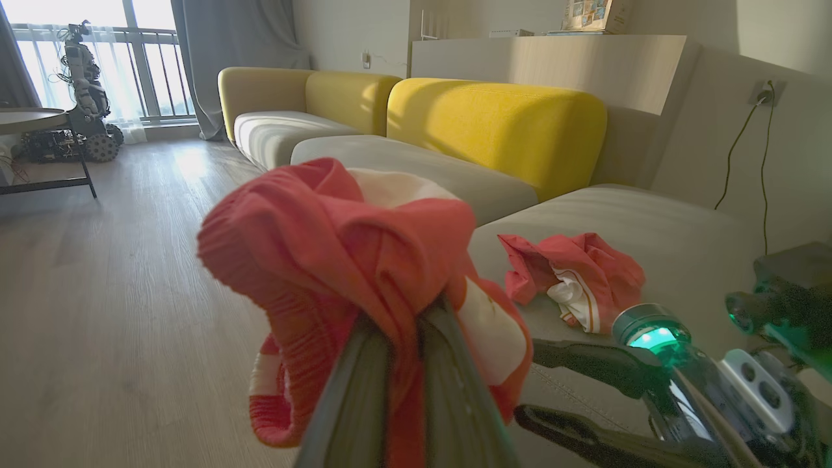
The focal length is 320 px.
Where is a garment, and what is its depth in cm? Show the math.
Location: (573, 268)
Opposite edges: (571, 238), (572, 326)
Span in pixels = sqrt((572 - 571)**2 + (326 - 238)**2) = 88 px
Physical span ~ 12.7 cm
Depth = focal length * physical span / span in pixels = 320 * 12.7 / 88 = 46.2 cm
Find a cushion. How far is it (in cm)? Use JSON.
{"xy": [270, 130], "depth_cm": 185.4}
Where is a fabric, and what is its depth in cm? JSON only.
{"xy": [521, 129], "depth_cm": 118.7}
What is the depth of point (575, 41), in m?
1.243
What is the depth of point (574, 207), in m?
0.879
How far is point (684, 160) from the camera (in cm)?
124.6
